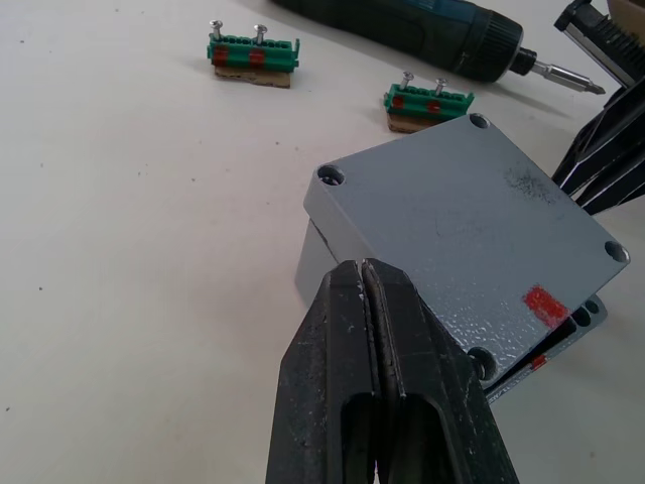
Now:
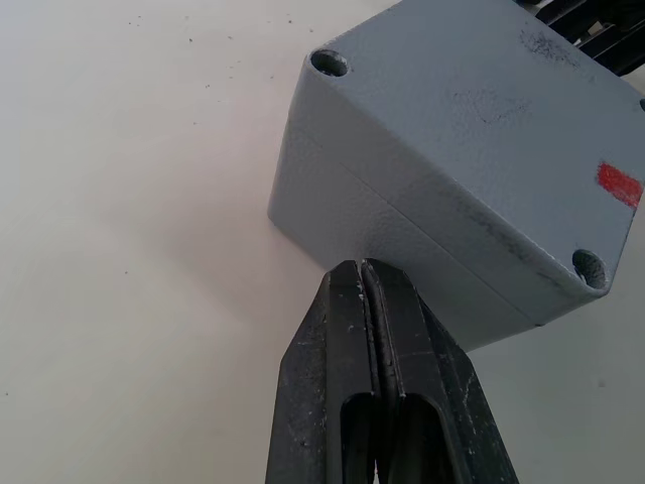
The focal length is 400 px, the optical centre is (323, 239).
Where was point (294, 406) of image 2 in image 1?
on the gripper
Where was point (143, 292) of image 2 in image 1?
[187, 434]
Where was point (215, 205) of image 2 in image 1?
[237, 339]
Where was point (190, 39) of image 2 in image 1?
[196, 176]
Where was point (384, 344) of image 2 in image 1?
on the gripper
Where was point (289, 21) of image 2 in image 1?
[279, 141]
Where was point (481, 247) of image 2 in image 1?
hidden
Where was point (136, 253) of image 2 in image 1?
[177, 397]
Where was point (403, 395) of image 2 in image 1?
on the gripper
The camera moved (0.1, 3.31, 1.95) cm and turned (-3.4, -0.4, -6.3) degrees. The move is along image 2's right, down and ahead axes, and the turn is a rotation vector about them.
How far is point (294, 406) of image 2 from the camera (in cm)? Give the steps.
Match in image 1: it moves with the camera, so can't triangulate
Depth ≈ 5.7 cm
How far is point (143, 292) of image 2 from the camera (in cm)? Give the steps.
Match in image 1: (187, 434)
Lens distortion: small
Without the rotation = (187, 434) rotated by (3.4, 0.4, 6.3) degrees = (175, 390)
Shift in y = 390 - 292 = 98 px
Pixels from centre = 390 - 239 = 151 px
Depth = (focal length * move down - pixels from centre * move ahead) / shift = (400 * 3.31 - 151 * 1.95) / 98 = (1324 - 294.45) / 98 = 1029.55 / 98 = 10.5 cm
